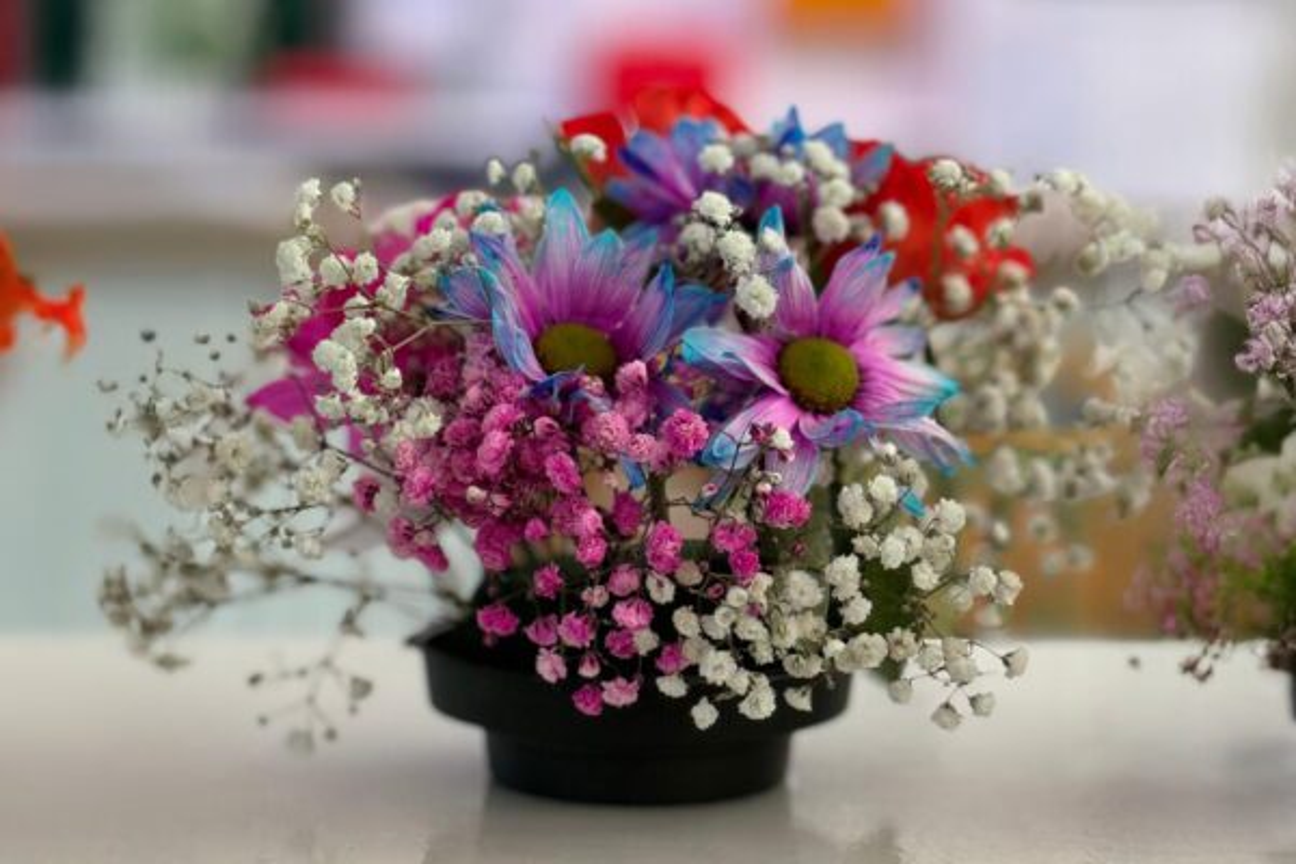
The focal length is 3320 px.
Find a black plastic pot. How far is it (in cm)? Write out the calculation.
Location: (608, 739)
Edge pixels: (435, 700), (785, 765)
Size in the image = sqrt((785 - 435)**2 + (765 - 700)**2) = 356 px
Real size ~ 8.5 cm
Distance = focal length * real size / size in the image = 3320 * 8.5 / 356 = 79.3 cm
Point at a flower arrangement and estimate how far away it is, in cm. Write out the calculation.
Location: (618, 420)
Edge pixels: (160, 471), (1042, 376)
Size in the image = sqrt((1042 - 160)**2 + (471 - 376)**2) = 887 px
Real size ~ 20.3 cm
Distance = focal length * real size / size in the image = 3320 * 20.3 / 887 = 76.0 cm
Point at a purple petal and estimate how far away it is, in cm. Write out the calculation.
Location: (560, 240)
Edge pixels: (547, 299), (569, 193)
Size in the image = sqrt((569 - 547)**2 + (299 - 193)**2) = 108 px
Real size ~ 2.5 cm
Distance = focal length * real size / size in the image = 3320 * 2.5 / 108 = 76.9 cm
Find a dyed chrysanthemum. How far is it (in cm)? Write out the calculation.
Location: (828, 368)
Edge pixels: (685, 359), (955, 385)
Size in the image = sqrt((955 - 685)**2 + (385 - 359)**2) = 271 px
Real size ~ 6.2 cm
Distance = focal length * real size / size in the image = 3320 * 6.2 / 271 = 76.0 cm
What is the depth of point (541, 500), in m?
0.742
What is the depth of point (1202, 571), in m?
0.828
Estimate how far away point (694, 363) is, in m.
0.747
